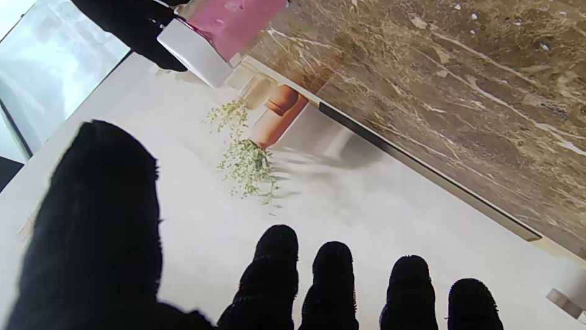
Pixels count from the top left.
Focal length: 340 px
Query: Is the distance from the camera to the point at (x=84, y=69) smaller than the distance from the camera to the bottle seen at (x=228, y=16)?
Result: No.
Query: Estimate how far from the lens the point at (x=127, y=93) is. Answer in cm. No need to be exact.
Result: 102 centimeters.
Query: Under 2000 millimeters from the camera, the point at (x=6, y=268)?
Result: Yes.
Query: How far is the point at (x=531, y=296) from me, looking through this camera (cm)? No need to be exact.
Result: 51 centimeters.
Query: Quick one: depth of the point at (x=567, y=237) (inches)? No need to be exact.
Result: 16 inches.
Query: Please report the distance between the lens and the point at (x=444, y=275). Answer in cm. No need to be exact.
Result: 56 centimeters.
